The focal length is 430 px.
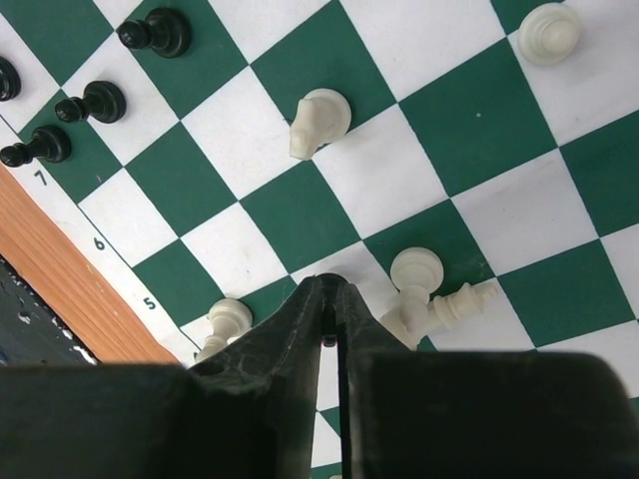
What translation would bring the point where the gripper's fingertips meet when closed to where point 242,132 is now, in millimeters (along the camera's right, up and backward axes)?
(-32, 57, -10)

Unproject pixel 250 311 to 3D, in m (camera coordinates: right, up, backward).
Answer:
(-0.031, -0.033, -0.199)

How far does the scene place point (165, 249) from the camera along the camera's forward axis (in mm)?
198

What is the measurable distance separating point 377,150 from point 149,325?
0.502ft

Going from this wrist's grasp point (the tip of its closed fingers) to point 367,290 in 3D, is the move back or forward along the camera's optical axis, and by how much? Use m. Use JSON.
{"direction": "forward", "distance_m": 0.027}

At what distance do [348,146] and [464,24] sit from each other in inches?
2.06

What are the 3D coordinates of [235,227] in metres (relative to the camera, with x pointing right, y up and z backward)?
(-0.035, 0.005, -0.181)

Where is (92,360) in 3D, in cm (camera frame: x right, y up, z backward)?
(-13.3, -7.1, -26.0)

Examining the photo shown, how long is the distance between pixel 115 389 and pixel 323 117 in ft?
0.36

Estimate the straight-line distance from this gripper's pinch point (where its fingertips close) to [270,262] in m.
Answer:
0.04

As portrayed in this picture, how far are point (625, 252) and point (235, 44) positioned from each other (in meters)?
0.15

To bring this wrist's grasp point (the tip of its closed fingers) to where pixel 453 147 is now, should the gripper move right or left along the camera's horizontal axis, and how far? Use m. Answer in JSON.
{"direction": "right", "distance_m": 0.041}

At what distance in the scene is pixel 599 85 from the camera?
11.9 centimetres

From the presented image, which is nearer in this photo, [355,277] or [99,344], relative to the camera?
[355,277]

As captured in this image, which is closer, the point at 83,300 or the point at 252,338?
the point at 252,338

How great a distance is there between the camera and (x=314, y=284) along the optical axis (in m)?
0.14

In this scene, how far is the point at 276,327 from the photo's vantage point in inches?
3.90

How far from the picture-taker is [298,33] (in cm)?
13.8

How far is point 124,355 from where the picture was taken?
247 millimetres

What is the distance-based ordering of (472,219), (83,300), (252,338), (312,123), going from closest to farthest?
(252,338), (312,123), (472,219), (83,300)

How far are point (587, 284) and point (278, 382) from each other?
0.13m

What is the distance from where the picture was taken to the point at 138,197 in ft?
0.62

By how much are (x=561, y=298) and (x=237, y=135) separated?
0.443 feet

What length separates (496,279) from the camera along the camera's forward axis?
15.7 centimetres

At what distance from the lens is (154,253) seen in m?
0.20

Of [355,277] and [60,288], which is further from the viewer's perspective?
[60,288]

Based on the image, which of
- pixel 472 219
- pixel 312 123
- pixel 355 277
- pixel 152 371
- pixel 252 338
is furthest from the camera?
pixel 355 277
